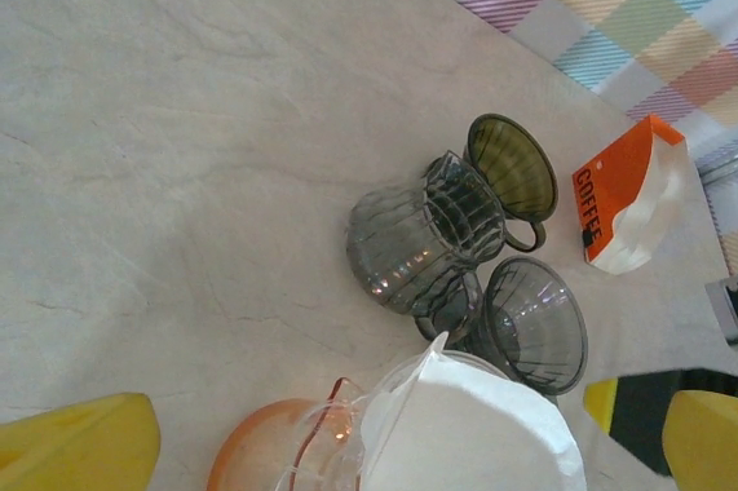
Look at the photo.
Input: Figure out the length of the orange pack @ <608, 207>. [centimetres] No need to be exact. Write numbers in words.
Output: Seventeen centimetres
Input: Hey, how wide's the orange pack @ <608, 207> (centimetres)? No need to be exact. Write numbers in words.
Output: Twelve centimetres
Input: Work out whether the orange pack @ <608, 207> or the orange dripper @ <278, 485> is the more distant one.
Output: The orange pack
